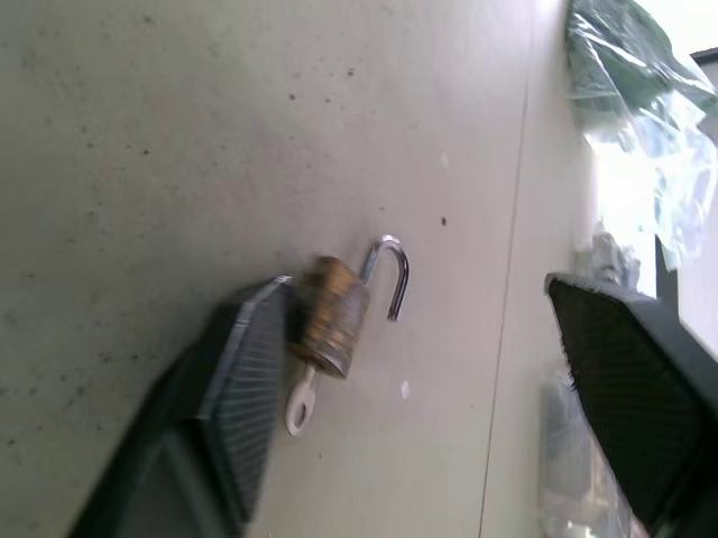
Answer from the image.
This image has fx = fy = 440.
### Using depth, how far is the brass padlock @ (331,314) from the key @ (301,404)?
approx. 2.6 cm

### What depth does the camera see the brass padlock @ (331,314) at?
approx. 10.8 cm

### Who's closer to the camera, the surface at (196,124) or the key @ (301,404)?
the surface at (196,124)

